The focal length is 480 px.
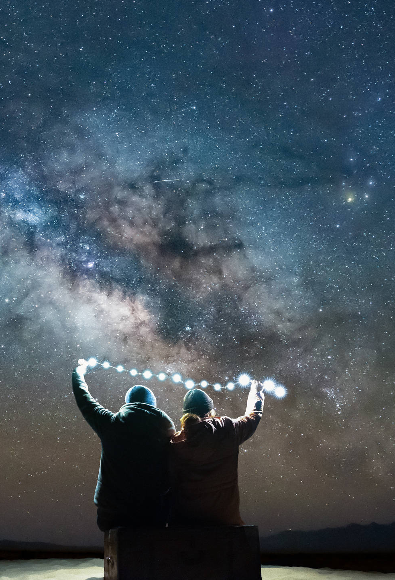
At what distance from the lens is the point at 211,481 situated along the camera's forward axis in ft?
14.2

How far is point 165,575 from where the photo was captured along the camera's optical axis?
12.7 ft

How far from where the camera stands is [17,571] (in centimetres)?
621

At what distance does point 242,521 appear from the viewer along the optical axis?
4430mm

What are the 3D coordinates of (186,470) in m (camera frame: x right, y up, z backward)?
(-0.10, -1.71, -4.33)

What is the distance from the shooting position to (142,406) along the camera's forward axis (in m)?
4.51

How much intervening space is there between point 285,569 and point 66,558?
3.90 metres

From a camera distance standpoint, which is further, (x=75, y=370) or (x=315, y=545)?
(x=315, y=545)

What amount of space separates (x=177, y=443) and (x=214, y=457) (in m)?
0.38

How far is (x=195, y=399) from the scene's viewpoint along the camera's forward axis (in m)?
4.70

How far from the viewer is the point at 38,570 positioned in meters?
6.30

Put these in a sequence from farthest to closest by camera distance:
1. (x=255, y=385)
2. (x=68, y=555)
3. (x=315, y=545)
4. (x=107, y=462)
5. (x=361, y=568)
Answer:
(x=315, y=545), (x=68, y=555), (x=361, y=568), (x=255, y=385), (x=107, y=462)

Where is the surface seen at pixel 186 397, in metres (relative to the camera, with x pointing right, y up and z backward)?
(-0.12, -1.13, -4.78)

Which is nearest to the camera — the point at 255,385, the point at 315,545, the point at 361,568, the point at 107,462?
the point at 107,462

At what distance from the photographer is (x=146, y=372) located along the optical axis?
6230 mm

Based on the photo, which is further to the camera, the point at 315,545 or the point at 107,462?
the point at 315,545

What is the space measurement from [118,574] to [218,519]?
3.30 feet

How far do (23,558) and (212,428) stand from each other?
6.08 m

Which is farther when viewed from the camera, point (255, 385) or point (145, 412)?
point (255, 385)

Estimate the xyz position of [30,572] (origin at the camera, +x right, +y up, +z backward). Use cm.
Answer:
(-224, -384, -617)

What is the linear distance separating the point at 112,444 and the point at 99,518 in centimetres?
72

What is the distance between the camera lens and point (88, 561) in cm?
762

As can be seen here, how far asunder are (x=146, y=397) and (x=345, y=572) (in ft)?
14.0
